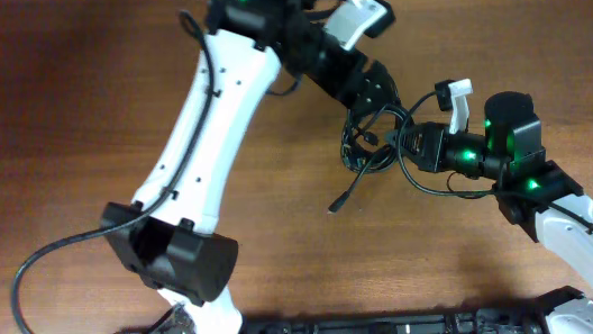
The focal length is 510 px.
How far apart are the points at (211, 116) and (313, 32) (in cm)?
18.4
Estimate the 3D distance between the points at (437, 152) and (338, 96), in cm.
16.3
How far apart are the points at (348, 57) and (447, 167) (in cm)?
21.6
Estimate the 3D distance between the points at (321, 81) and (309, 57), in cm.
5.4
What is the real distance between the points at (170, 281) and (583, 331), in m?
0.469
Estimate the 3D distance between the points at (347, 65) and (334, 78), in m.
0.023
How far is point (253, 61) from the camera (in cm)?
46.1
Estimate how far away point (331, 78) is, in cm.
62.1
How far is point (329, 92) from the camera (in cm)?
61.8
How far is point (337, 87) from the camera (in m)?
0.612
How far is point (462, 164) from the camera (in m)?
0.693
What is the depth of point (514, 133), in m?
0.594
